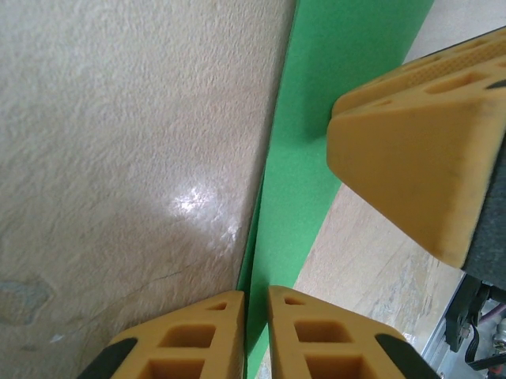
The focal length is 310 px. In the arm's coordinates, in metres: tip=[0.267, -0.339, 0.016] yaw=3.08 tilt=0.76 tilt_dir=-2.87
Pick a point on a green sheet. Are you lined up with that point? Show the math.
Green sheet: at (346, 43)
Going straight down, the gripper lands at: (252, 299)
Gap right in the picture ≈ 0.032 m
Gap up in the picture ≈ 0.076 m
Picture right, in the arm's axes = (cos(yaw), sin(yaw)) = (cos(3.08), sin(3.08)) = (-0.998, 0.062)
Picture up, in the arm's axes = (-sin(yaw), cos(yaw)) = (-0.062, -0.998)
Move = gap right × picture right + gap up × picture up = 0.032 × (-0.998, 0.062) + 0.076 × (-0.062, -0.998) = (-0.037, -0.074) m
Goal = tip + move = (0.267, -0.339) + (-0.037, -0.074) = (0.230, -0.413) m
Distance to move = √((-0.037)² + (-0.074)²) = 0.083 m
Lined up (within 0.02 m)? 0.083 ≥ 0.02, so no
